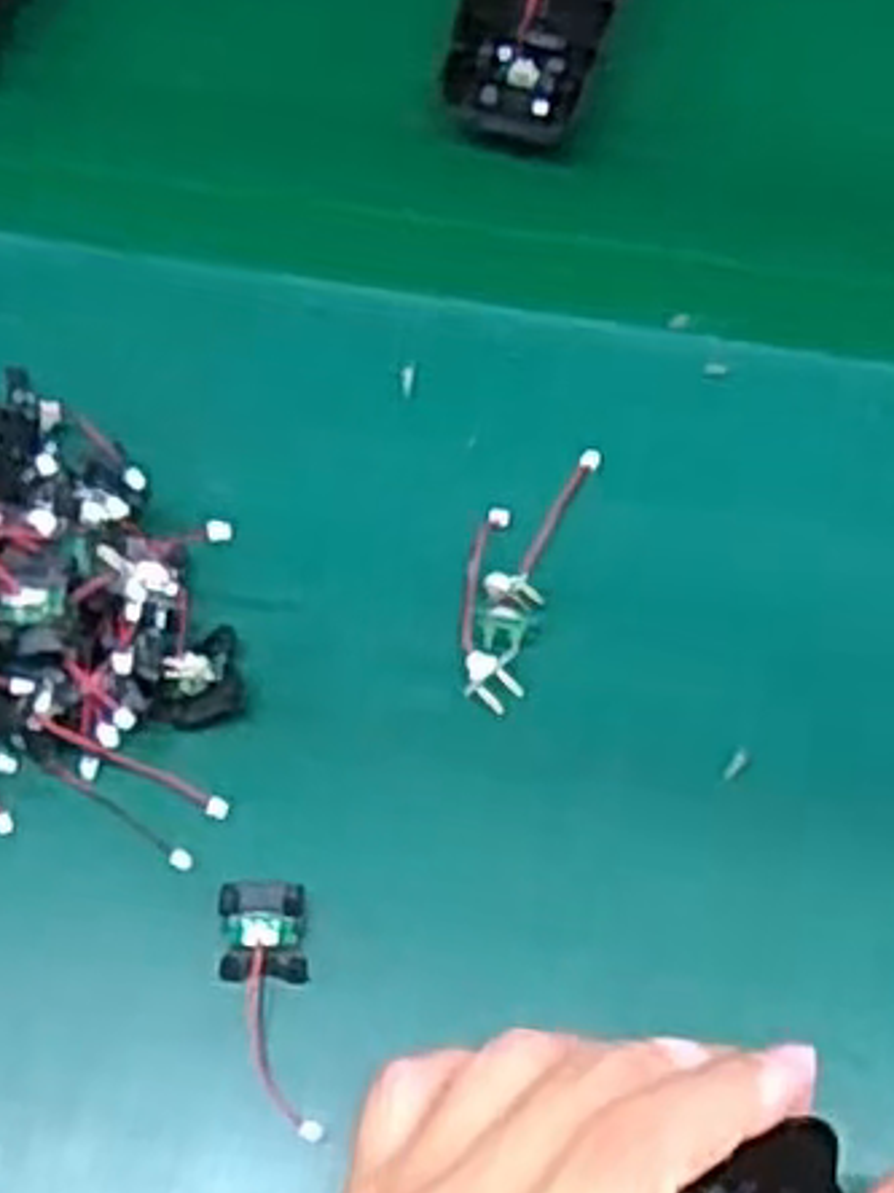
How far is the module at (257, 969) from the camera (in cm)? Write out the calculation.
Opposite edges: (283, 882), (303, 1143)
Physical size ≈ 6.4 cm
Size in pixels = √((303 − 283)² + (1143 − 882)²) = 262 px
Focal length ≈ 1770 px
Depth = focal length × physical size ÷ size in pixels = 1770 × 6.4 ÷ 262 = 43.2 cm
